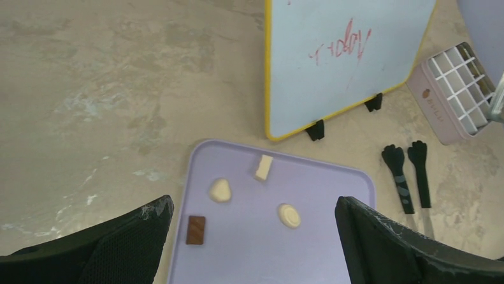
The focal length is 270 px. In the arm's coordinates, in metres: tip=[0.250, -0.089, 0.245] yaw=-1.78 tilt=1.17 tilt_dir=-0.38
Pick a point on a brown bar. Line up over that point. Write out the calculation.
Brown bar: at (197, 220)
Going straight down, the gripper lands at: (202, 225)
Offset right in the picture ≈ -0.006 m
Offset up in the picture ≈ 0.006 m
Picture right, in the arm's axes = (cos(yaw), sin(yaw)) = (cos(-1.78), sin(-1.78)) = (-0.208, -0.978)
Picture up, in the arm's axes = (-sin(yaw), cos(yaw)) = (0.978, -0.208)
Move = offset right × picture right + offset up × picture up = -0.006 × (-0.208, -0.978) + 0.006 × (0.978, -0.208) = (0.007, 0.005) m
New position = tip + move = (0.250, -0.089) + (0.007, 0.005) = (0.257, -0.084) m
Length of the move = √(0.007² + 0.005²) = 0.009 m
Lined up before the move (within 0.02 m)? 0.009 < 0.02, so yes
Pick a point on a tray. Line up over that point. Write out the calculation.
Tray: at (261, 264)
Going straight down, the gripper lands at: (202, 225)
Offset right in the picture ≈ 0.084 m
Offset up in the picture ≈ -0.049 m
Picture right, in the arm's axes = (cos(yaw), sin(yaw)) = (cos(-1.78), sin(-1.78)) = (-0.208, -0.978)
Picture up, in the arm's axes = (-sin(yaw), cos(yaw)) = (0.978, -0.208)
Move = offset right × picture right + offset up × picture up = 0.084 × (-0.208, -0.978) + (-0.049) × (0.978, -0.208) = (-0.065, -0.072) m
New position = tip + move = (0.250, -0.089) + (-0.065, -0.072) = (0.185, -0.161) m
Length of the move = √((-0.065)² + (-0.072)²) = 0.097 m
Lined up before the move (within 0.02 m)? 0.097 ≥ 0.02, so no
